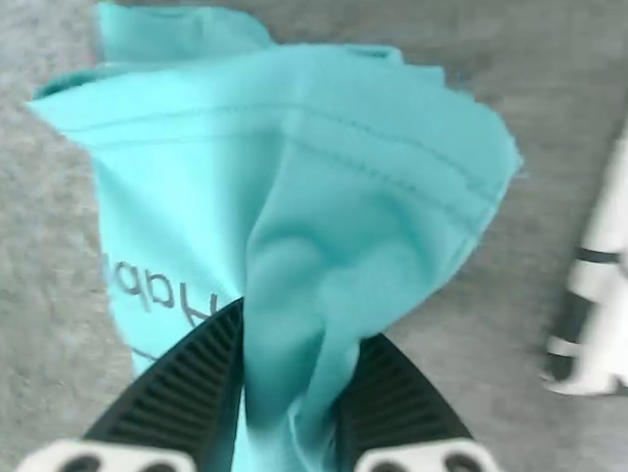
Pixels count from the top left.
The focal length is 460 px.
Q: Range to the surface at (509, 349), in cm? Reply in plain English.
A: The surface at (509, 349) sits 20 centimeters from the camera.
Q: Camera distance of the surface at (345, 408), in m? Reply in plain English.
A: Looking through the camera, the surface at (345, 408) is about 0.09 meters away.
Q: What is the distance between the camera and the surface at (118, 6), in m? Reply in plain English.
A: The surface at (118, 6) has a depth from the camera of 0.15 meters.
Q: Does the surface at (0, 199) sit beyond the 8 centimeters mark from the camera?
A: Yes.
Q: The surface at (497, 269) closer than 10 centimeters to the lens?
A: No.
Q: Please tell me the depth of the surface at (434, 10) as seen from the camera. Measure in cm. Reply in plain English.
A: Relative to the camera, the surface at (434, 10) sits at a depth of 15 centimeters.
